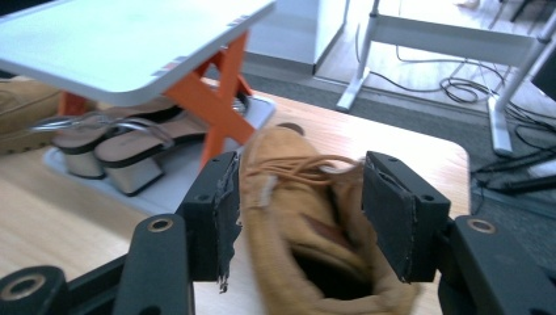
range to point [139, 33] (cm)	27.8
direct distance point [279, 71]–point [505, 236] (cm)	182.4
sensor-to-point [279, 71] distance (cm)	179.7
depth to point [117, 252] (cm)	29.6
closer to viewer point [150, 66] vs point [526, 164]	point [150, 66]
